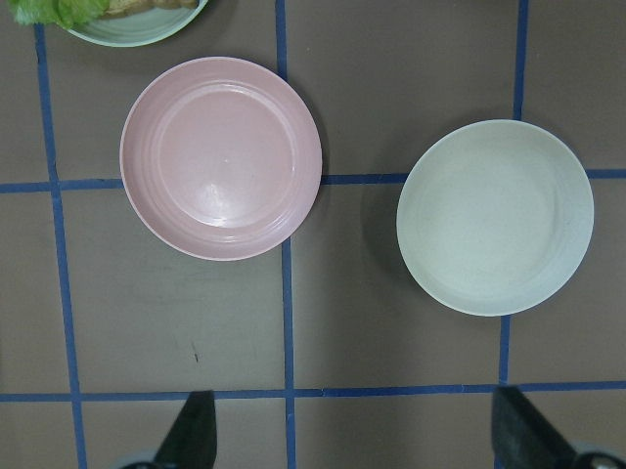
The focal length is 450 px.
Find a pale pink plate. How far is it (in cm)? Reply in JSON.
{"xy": [220, 150], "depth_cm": 47.2}
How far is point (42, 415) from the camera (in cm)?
51.8
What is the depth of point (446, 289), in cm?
48.4
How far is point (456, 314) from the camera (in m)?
0.503
